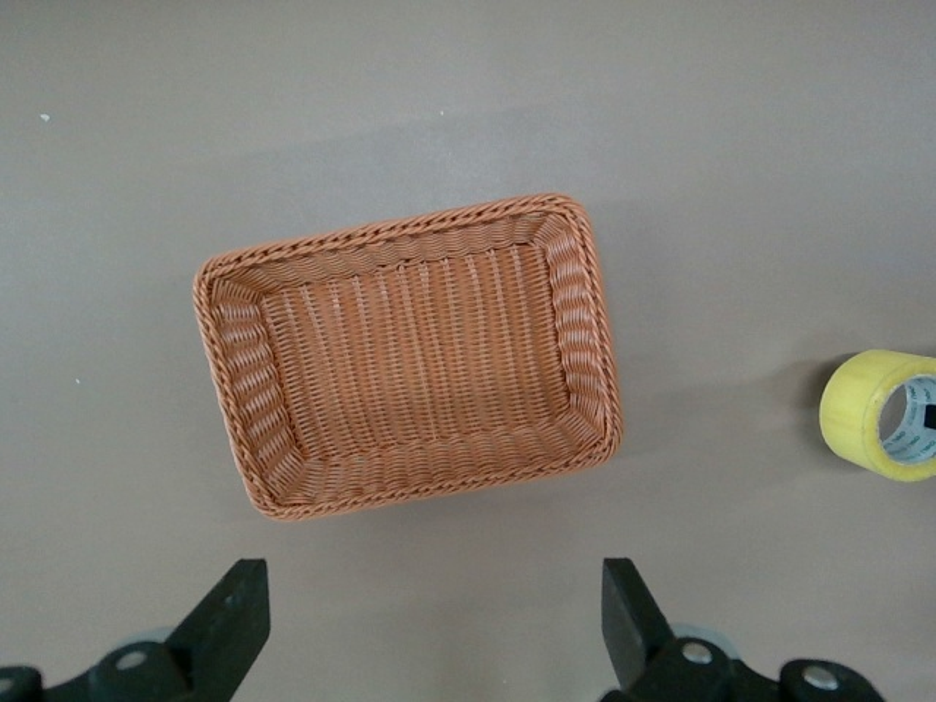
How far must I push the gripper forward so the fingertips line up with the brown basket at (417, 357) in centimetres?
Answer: about 38.1 centimetres
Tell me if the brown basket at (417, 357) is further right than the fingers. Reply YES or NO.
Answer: NO
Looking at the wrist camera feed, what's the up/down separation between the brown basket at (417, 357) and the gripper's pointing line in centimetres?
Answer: up: 2.9 centimetres
